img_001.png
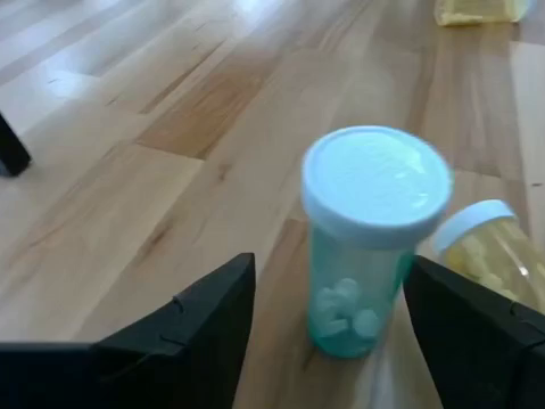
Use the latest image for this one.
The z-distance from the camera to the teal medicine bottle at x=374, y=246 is 6cm.
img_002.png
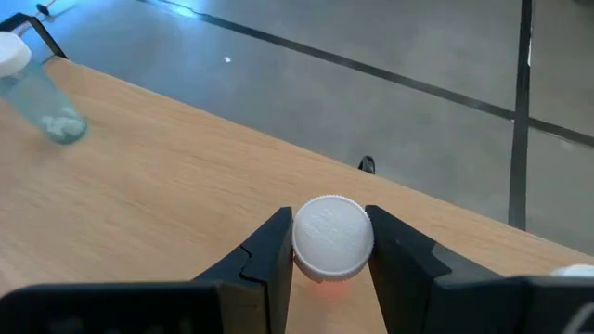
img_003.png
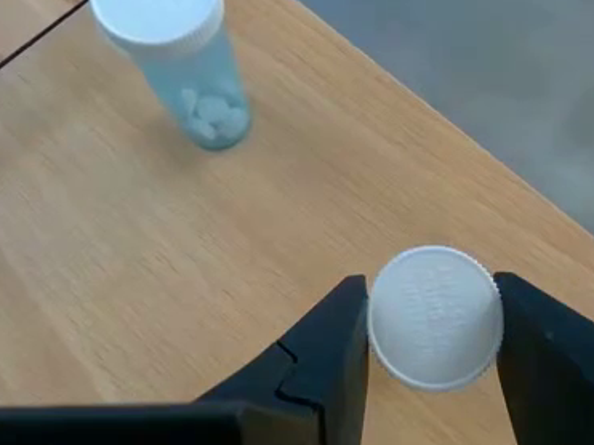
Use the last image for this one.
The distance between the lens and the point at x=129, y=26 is 11cm.
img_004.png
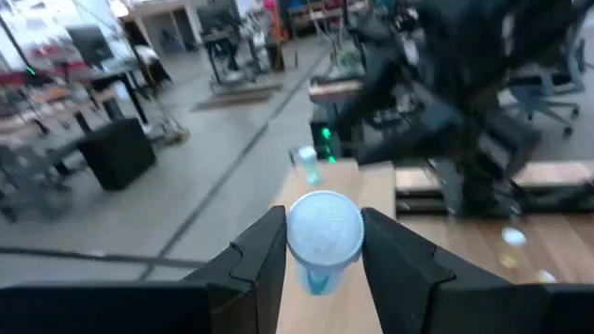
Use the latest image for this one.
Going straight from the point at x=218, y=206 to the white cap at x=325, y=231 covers 236cm.
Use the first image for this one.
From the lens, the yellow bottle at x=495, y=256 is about 10cm away.
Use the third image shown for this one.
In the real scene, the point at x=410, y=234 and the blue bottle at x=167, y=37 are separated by 9cm, point to point.
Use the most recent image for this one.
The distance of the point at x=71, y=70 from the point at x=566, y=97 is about 471cm.
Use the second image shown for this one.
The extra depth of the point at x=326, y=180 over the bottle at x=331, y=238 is 9cm.
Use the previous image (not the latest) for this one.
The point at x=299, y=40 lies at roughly 18cm from the camera.
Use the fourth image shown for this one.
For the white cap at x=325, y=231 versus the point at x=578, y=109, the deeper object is the point at x=578, y=109.
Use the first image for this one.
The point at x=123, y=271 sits 12cm from the camera.
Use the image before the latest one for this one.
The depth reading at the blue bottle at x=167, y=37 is 11cm.
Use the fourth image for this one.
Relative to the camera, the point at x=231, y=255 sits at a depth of 7cm.
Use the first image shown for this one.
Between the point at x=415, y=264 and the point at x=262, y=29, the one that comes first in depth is the point at x=415, y=264.
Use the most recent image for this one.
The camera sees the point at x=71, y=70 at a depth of 319cm.
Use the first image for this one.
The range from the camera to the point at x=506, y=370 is 6cm.
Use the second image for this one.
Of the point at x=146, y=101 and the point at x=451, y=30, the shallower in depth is the point at x=146, y=101.
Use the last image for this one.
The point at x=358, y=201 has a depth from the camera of 47cm.
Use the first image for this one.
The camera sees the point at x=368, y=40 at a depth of 23cm.
